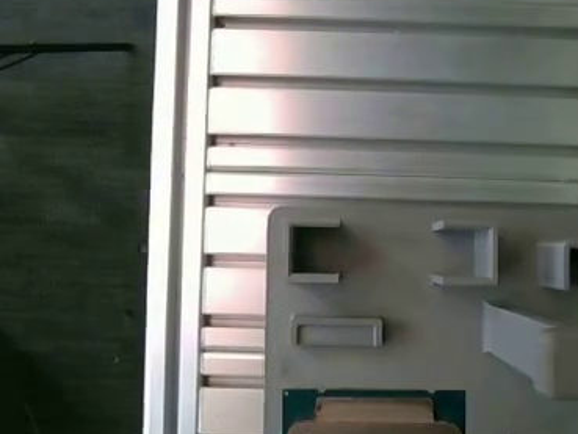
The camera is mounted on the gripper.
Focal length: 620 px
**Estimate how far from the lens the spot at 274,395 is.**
40.2 centimeters

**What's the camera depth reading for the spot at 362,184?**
41.3 centimeters

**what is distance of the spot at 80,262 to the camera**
129.8 centimeters

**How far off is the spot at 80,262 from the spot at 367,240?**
101.5 centimeters

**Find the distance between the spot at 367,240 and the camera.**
40.4 centimeters

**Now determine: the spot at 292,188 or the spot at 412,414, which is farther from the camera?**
The spot at 292,188

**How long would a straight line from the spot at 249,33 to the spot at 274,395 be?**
24.0 centimeters

